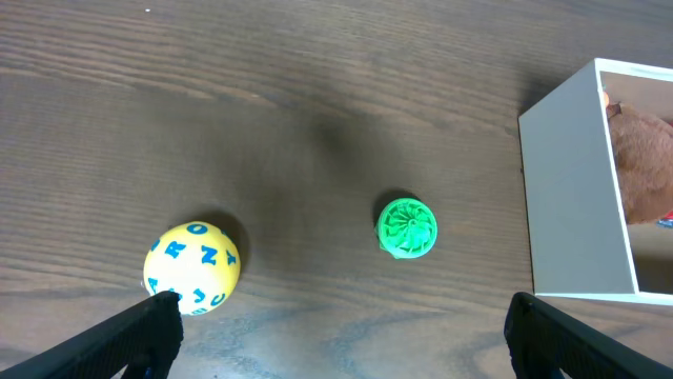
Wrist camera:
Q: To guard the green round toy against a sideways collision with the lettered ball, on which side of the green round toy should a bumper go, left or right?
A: left
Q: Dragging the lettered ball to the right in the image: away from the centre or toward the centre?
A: toward the centre
